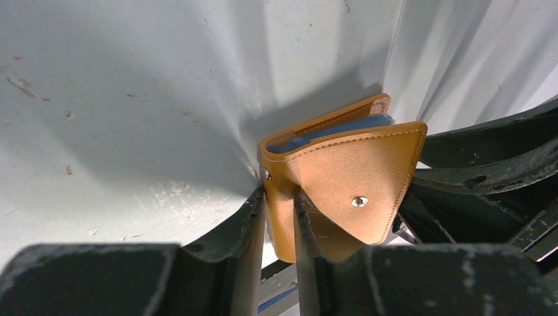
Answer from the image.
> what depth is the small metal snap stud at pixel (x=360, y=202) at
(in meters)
The depth is 0.158 metres.
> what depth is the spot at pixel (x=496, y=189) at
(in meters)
The depth is 0.106 metres.
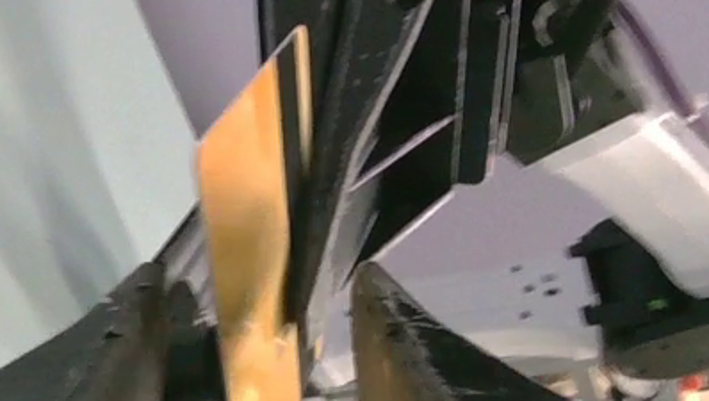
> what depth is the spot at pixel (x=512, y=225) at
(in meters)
The depth is 0.852 metres.
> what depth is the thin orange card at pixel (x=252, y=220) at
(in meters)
The depth is 0.133 metres.
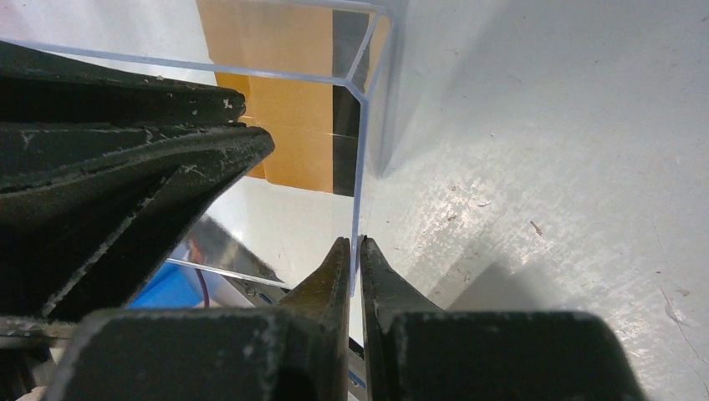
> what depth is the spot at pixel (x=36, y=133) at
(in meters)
The depth is 0.071 metres.
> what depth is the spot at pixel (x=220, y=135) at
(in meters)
The depth is 0.106 metres.
